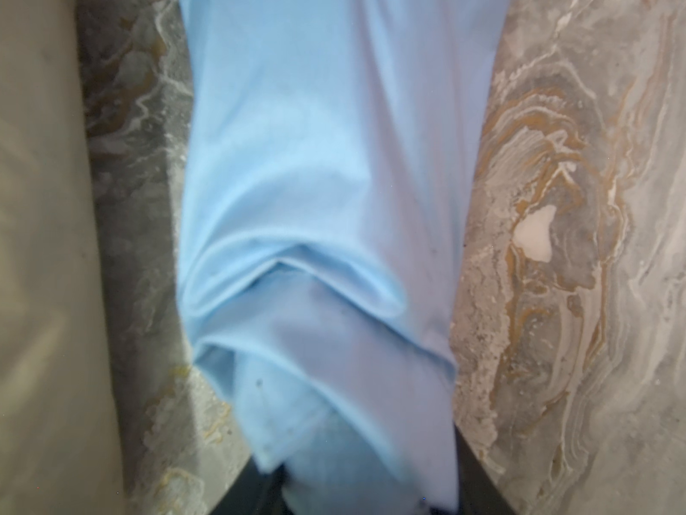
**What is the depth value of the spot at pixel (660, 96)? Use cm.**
About 10.9 centimetres.

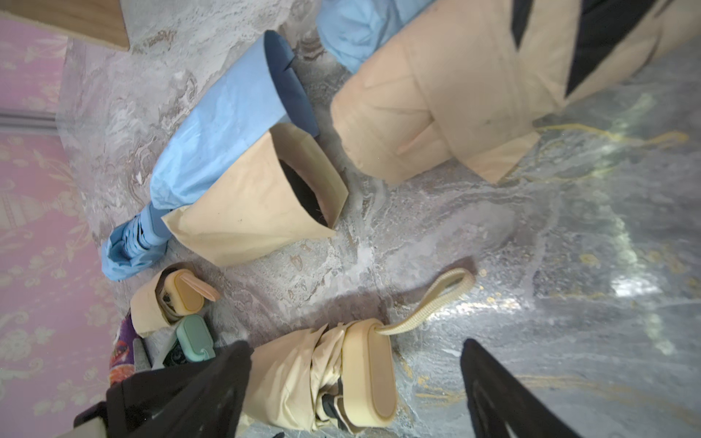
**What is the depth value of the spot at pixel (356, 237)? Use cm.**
About 18.4 centimetres.

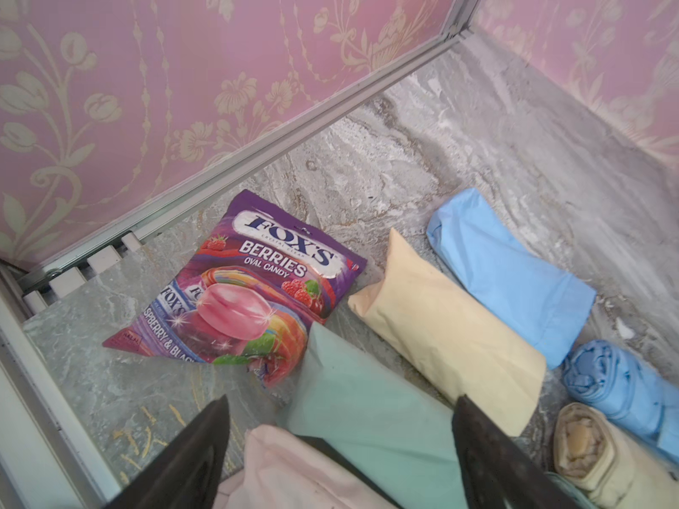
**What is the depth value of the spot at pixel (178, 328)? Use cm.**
About 17.4 centimetres.

